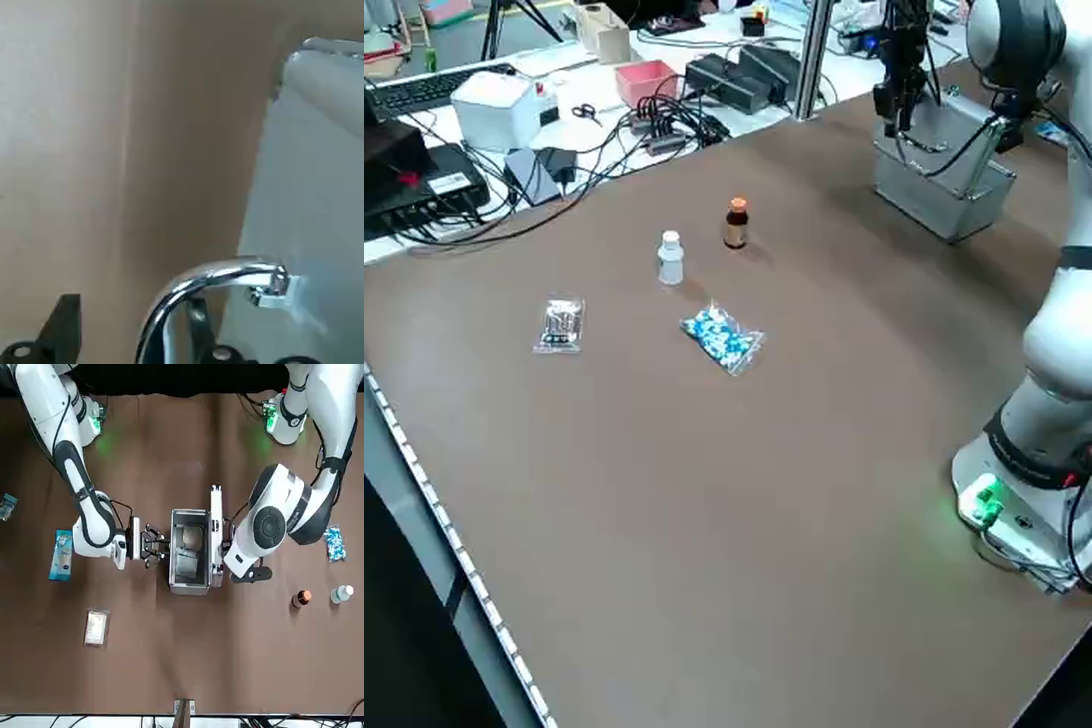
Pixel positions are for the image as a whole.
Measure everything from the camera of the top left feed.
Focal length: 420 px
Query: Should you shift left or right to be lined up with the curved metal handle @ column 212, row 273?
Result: Right, judging by the image.
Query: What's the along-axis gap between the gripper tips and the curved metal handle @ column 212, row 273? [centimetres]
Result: Roughly 1.0 cm.
